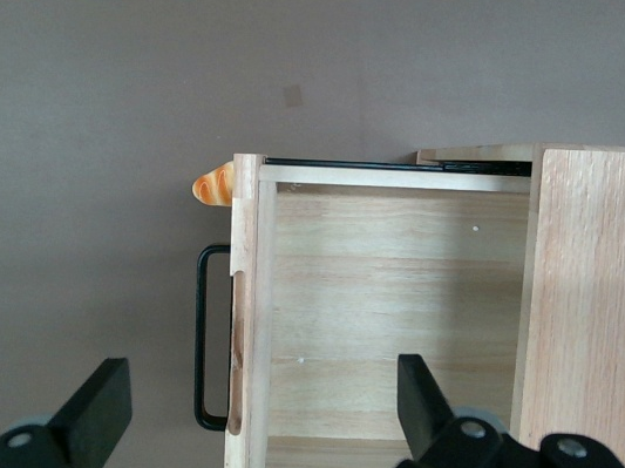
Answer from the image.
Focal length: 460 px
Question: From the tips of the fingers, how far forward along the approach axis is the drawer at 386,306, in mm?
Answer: approximately 263 millimeters

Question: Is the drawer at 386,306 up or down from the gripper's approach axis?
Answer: down

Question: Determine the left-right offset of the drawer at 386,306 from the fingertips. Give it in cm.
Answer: 10.3 centimeters to the right

